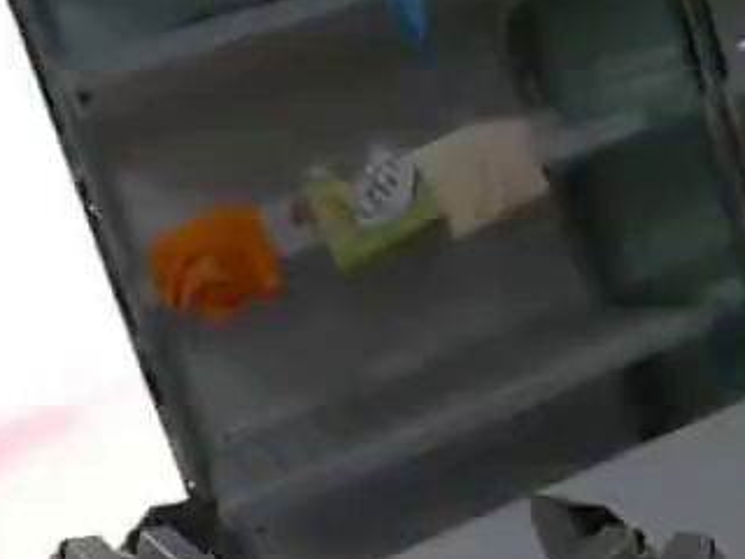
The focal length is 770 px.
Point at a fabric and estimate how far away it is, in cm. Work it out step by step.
Position in the image: (478, 164)
Endpoints: (465, 129), (507, 212)
Size in the image = sqrt((507 - 465)^2 + (212 - 129)^2) = 93 px
True size ≈ 15.0 cm
Distance = focal length * true size / size in the image = 770 * 15.0 / 93 = 124.2 cm
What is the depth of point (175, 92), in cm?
133.7
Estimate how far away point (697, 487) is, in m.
0.590
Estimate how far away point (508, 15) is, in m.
1.585
